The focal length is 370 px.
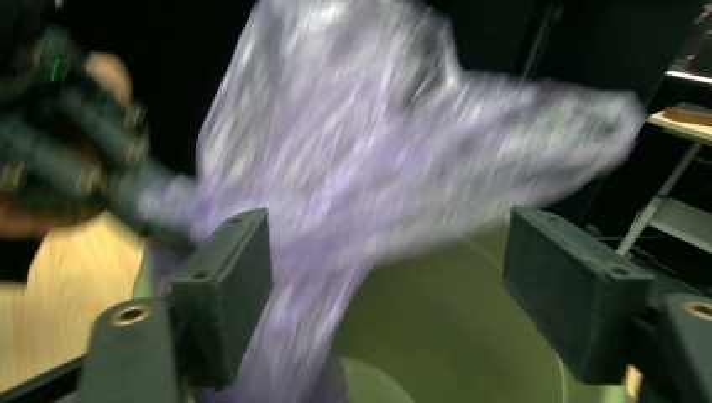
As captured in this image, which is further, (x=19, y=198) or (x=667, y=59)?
(x=667, y=59)

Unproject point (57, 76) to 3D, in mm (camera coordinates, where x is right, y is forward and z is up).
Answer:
(-131, 159, 55)

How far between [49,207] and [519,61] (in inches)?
82.12

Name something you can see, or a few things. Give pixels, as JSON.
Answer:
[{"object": "bag", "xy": [378, 151]}]

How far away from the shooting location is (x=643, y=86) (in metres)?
1.349

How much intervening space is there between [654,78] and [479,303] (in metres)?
1.554

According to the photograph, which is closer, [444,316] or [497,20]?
[444,316]

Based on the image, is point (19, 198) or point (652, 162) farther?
point (652, 162)

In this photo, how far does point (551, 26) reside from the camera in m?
1.750

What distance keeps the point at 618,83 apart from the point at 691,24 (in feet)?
0.854

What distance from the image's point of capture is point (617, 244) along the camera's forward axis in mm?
1759

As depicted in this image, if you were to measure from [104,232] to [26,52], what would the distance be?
0.360 metres

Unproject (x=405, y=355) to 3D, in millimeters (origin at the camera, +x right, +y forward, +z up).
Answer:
(42, 306, -129)

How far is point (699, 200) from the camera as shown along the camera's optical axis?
1.535 m

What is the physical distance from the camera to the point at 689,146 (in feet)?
4.694

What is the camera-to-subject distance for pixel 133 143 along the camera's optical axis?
0.544ft

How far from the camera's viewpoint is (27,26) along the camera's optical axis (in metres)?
0.163

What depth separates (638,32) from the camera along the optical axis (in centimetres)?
138.6
